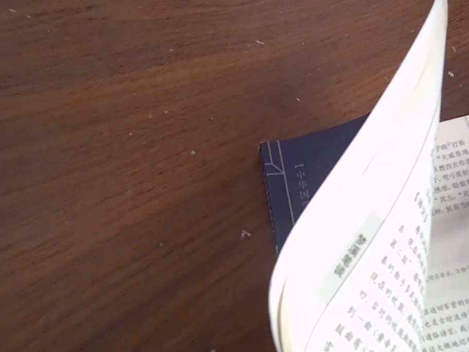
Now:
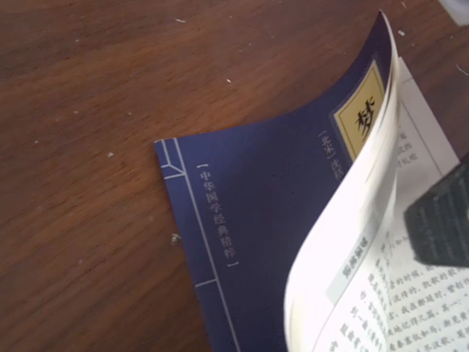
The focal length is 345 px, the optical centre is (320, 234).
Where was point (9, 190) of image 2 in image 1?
[105, 173]
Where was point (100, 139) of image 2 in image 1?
[185, 137]
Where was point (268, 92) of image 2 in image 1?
[331, 112]
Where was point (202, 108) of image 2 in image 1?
[273, 120]
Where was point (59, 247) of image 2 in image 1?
[144, 229]
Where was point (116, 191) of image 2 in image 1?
[195, 185]
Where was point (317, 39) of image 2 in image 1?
[375, 70]
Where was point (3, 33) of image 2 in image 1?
[110, 37]
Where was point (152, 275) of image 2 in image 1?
[222, 264]
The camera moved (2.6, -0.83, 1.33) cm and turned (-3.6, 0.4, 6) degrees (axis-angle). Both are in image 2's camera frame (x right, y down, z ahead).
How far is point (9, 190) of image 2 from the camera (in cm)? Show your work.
Same point in image 1: (105, 173)
Lens distortion: small
Corrected for the turn = (105, 173) rotated by (3.6, -0.4, -6) degrees = (93, 174)
Disparity in x = 93 − 9 = 84 px
Pixels from centre = 93 − 320 = -227 px
Depth = (focal length × move right − pixels from centre × move ahead) / disparity = (345 × 2.6 − (-227) × 1.33) / 84 = (897 − (-301.91)) / 84 = 1198.91 / 84 = 14.3 cm
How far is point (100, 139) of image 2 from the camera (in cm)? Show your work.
Same point in image 1: (185, 137)
Lens distortion: small, but non-square pixels can throw off triangulation
Depth by eye ≈ 15.7 cm
